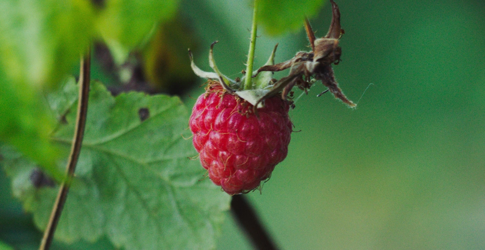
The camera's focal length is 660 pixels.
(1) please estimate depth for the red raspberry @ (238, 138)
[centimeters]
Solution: 11.5
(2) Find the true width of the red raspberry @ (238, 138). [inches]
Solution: 0.7
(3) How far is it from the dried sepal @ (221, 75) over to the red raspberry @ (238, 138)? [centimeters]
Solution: 1.1
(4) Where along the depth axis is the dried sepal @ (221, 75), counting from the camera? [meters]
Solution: 0.115
